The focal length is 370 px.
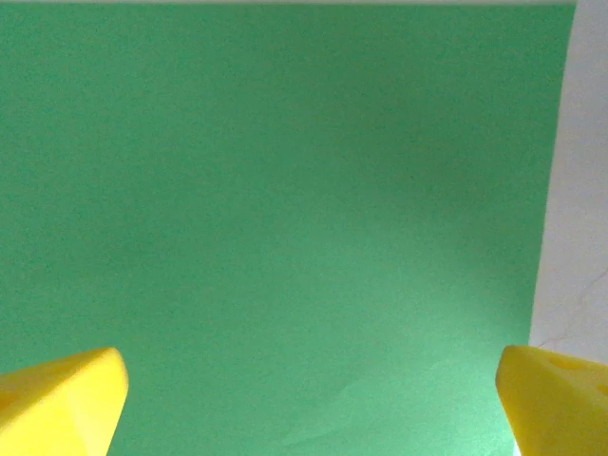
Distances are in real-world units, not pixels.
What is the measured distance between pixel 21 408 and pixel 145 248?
6.0 centimetres

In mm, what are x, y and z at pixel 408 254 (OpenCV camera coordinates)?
(37, 10, 134)

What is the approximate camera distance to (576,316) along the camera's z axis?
0.154 metres

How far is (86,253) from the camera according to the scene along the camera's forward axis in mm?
116

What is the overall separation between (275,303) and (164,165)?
0.191ft

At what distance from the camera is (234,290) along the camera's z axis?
0.417 feet

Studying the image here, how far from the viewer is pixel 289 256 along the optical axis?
0.127 metres

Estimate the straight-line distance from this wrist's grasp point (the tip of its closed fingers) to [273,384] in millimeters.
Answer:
54

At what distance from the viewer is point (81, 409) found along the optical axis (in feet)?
0.253

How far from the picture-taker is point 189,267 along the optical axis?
0.403ft

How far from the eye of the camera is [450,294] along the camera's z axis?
14.1cm

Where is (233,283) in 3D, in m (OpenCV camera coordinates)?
(-0.024, 0.019, 0.127)

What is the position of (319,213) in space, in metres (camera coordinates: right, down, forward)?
(0.005, -0.005, 0.125)

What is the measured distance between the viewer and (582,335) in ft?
0.515

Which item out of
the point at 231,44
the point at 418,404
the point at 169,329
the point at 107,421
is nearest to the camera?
the point at 107,421

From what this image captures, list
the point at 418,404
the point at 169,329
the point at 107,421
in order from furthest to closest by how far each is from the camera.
the point at 418,404
the point at 169,329
the point at 107,421

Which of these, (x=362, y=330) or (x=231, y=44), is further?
(x=362, y=330)

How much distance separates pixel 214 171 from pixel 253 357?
0.068 metres

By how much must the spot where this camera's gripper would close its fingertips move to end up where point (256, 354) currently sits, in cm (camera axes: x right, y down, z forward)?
(-1.9, 1.1, 4.2)

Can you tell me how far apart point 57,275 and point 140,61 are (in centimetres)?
7.0

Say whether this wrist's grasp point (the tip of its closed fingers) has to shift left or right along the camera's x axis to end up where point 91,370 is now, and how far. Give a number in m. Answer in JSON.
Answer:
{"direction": "left", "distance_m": 0.048}

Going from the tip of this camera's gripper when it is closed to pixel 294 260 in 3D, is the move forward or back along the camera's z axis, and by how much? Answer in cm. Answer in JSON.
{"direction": "forward", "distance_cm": 3.4}

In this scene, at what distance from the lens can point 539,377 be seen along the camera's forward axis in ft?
0.254

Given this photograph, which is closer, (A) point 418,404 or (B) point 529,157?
(B) point 529,157

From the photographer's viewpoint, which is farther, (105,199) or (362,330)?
(362,330)

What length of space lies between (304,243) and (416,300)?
1.93 inches
